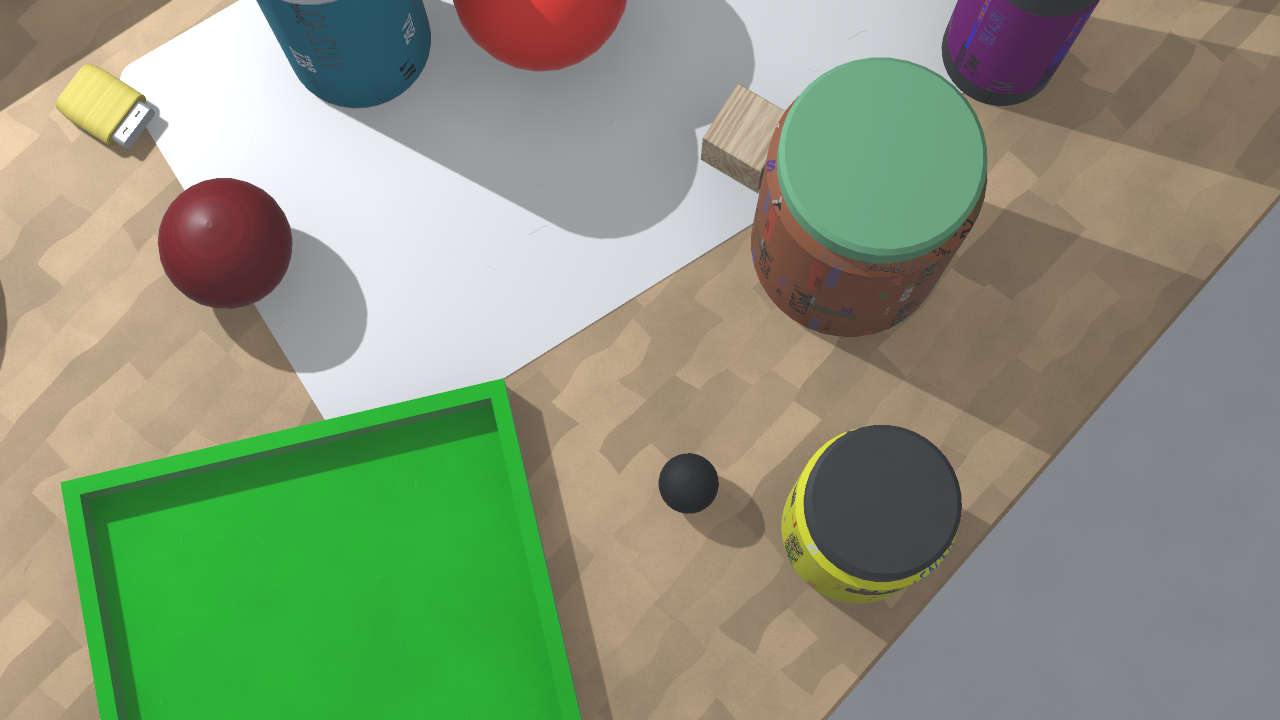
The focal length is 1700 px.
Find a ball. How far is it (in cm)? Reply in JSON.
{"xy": [225, 243], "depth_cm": 71.1}
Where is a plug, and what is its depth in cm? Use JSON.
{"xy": [105, 106], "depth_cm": 76.9}
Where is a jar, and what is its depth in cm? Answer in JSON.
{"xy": [867, 195], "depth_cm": 63.9}
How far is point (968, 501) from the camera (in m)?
0.742
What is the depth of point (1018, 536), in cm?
166.7
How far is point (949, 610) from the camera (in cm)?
165.2
